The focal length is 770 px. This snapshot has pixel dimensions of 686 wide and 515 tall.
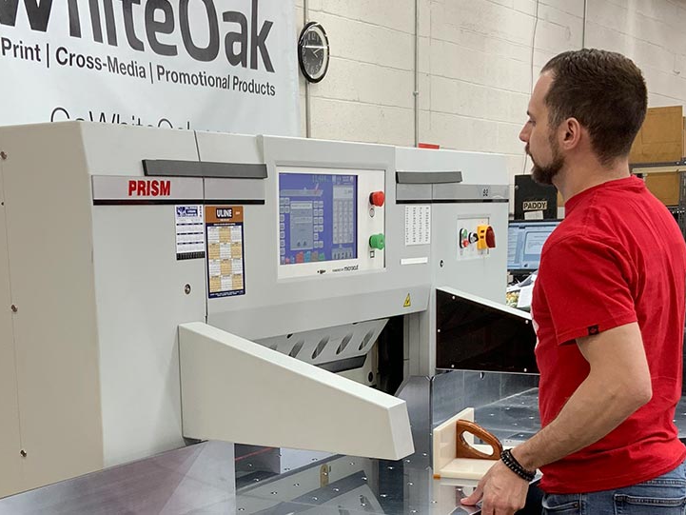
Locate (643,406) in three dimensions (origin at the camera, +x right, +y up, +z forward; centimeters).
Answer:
(48, -24, 129)

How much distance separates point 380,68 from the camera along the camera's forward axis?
4219 millimetres

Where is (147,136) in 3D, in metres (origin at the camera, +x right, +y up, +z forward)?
(-0.30, 0.19, 1.17)

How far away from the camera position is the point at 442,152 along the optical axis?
1.83 meters

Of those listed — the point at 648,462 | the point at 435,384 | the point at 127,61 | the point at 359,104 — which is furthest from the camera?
the point at 359,104

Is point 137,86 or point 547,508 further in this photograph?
point 137,86

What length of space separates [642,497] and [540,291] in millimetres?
376

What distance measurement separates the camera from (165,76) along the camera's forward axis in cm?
284

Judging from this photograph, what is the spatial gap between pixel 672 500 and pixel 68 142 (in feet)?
3.71

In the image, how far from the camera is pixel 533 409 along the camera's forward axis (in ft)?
6.88

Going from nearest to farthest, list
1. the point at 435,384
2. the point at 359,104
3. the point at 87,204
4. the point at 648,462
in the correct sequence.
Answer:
the point at 87,204, the point at 648,462, the point at 435,384, the point at 359,104

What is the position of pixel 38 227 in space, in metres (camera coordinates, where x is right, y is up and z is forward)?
(-0.46, 0.04, 1.11)

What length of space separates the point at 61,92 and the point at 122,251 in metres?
1.55

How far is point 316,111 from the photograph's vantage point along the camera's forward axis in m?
3.78

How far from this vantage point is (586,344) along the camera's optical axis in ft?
4.01

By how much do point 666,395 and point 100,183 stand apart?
3.27 feet

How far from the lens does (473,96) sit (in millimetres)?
4987

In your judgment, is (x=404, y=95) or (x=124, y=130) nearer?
(x=124, y=130)

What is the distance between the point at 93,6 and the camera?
2.56m

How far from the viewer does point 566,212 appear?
4.59ft

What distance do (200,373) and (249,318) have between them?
0.17 metres

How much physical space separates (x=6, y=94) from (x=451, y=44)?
305 cm

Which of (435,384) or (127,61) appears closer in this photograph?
(435,384)
